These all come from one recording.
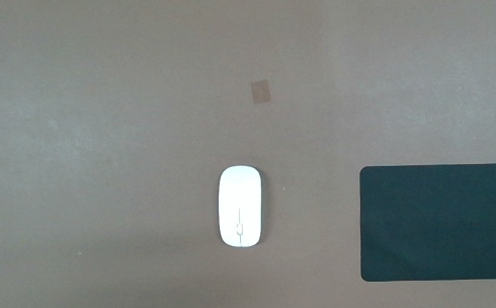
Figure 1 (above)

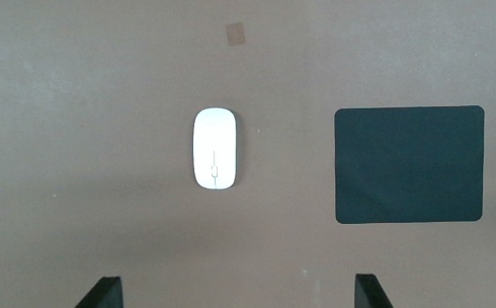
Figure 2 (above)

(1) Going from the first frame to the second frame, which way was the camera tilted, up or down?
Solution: Down
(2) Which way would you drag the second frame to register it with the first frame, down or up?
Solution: Down
